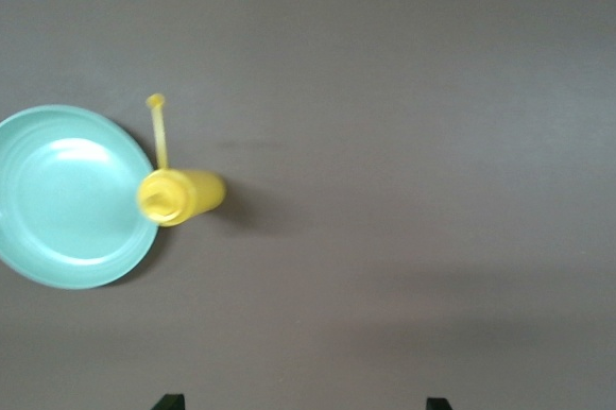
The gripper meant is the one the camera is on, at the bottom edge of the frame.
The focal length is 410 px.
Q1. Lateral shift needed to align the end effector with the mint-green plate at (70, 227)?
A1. In the left-right direction, the mint-green plate at (70, 227) is displaced from the claw by 11.6 inches left.

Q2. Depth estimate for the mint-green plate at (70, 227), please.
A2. From the lens, the mint-green plate at (70, 227) is about 18.6 inches away.

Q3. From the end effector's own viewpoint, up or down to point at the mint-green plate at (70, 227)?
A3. Judging by the wrist camera, the tool tip reaches alignment with the mint-green plate at (70, 227) by moving up.

